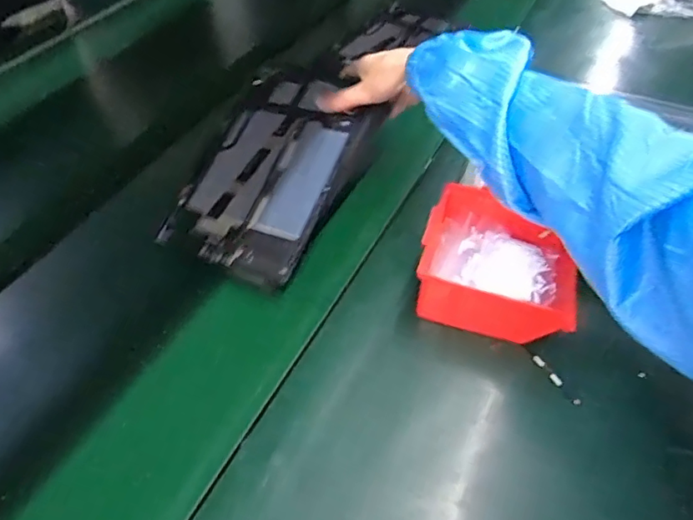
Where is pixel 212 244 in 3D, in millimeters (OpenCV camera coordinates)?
(-132, -15, 535)

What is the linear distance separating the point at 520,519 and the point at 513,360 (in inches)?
5.11

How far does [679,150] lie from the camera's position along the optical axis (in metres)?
0.364

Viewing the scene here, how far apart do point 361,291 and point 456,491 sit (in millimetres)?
197

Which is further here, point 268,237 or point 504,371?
point 268,237

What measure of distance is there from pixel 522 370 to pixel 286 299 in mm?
221

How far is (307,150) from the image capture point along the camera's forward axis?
575 mm

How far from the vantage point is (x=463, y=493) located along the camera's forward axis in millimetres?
397

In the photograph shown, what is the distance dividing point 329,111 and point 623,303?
0.333 m

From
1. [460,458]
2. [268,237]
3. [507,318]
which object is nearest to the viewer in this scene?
[460,458]

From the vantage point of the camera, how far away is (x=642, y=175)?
0.360m

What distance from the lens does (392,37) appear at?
84.4 centimetres

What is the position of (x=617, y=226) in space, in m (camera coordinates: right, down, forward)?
(0.178, -0.022, 0.356)

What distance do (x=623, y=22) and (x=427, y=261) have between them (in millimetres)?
719

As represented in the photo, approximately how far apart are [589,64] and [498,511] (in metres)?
0.776

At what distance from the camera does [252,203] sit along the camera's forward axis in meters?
0.564

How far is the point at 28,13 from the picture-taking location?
35.82 inches

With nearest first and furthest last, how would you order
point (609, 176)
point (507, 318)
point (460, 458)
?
point (609, 176)
point (460, 458)
point (507, 318)

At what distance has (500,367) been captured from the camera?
0.464 meters

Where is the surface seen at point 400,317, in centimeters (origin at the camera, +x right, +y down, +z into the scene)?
(5.0, 5.3, 50.7)

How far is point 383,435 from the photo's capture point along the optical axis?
422 mm
